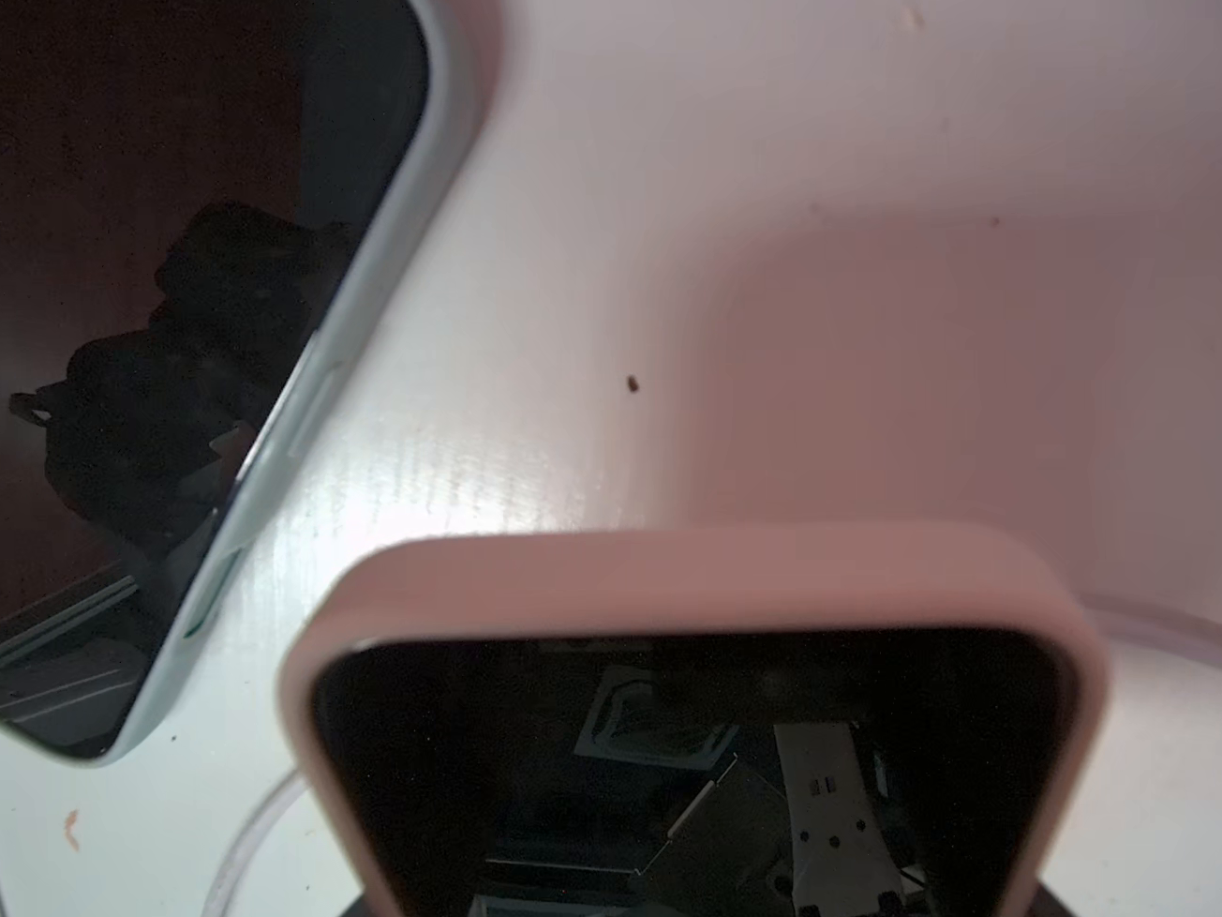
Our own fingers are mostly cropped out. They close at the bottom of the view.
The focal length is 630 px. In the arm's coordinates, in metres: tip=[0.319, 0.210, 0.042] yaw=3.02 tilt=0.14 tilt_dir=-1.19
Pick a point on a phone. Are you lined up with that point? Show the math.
Phone: pixel (153, 149)
Going straight down, the gripper lands at: (708, 728)
Gap right in the picture ~ -0.076 m
Gap up in the picture ~ 0.093 m
Picture right, in the arm's axes = (cos(yaw), sin(yaw)) = (cos(3.02), sin(3.02)) = (-0.993, 0.121)
Picture up, in the arm's axes = (-sin(yaw), cos(yaw)) = (-0.121, -0.993)
Move = gap right * picture right + gap up * picture up = -0.076 * (-0.993, 0.121) + 0.093 * (-0.121, -0.993) = (0.064, -0.102) m
Target = tip + move = (0.319, 0.210) + (0.064, -0.102) = (0.383, 0.108) m
Distance to move = sqrt(0.064**2 + (-0.102)**2) = 0.120 m
Lined up (within 0.02 m)? 0.120 >= 0.02, so no
